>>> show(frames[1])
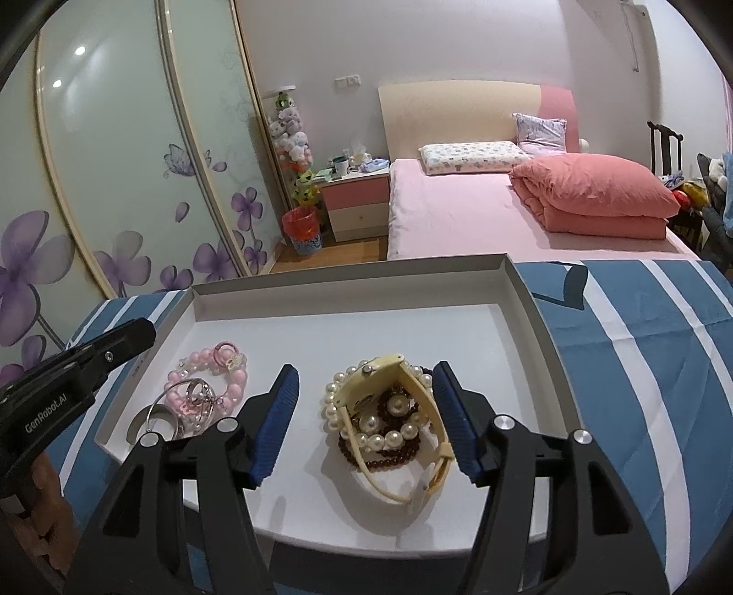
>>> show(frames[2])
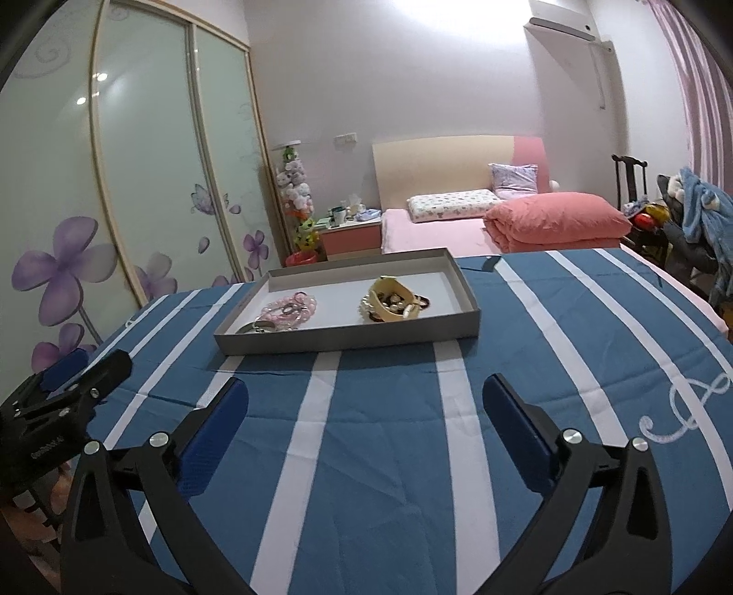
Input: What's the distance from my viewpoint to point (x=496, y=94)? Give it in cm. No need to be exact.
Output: 170 centimetres.
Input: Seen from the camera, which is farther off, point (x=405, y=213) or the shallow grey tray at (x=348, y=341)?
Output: Point (x=405, y=213).
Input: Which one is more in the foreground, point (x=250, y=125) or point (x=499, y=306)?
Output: Point (x=499, y=306).
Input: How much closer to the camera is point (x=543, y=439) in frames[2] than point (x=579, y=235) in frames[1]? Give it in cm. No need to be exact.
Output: 75 centimetres.
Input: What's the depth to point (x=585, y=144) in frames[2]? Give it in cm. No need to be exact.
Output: 174 centimetres.
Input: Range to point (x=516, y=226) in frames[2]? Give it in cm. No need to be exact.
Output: 104 centimetres.
